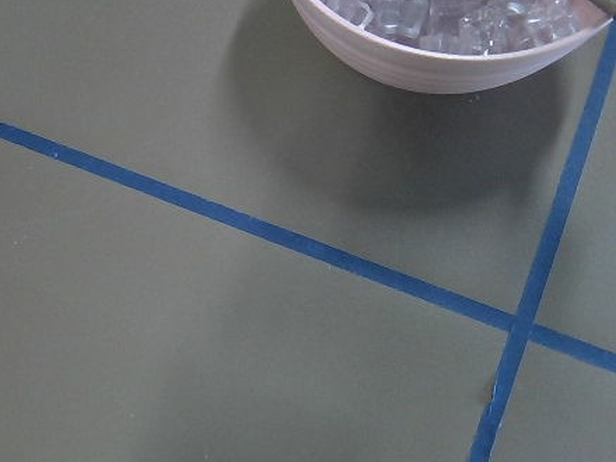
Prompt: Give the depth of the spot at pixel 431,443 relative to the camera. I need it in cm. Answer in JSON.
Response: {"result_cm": 34.3}

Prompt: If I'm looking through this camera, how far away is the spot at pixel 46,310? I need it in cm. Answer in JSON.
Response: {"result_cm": 35.9}

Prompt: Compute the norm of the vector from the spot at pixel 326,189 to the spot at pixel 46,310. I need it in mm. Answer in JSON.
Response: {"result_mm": 176}

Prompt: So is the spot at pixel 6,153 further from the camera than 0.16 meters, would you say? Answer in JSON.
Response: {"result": true}

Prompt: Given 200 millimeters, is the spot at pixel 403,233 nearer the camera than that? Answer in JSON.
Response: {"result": false}

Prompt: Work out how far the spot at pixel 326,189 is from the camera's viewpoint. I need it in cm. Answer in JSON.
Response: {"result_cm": 38.1}

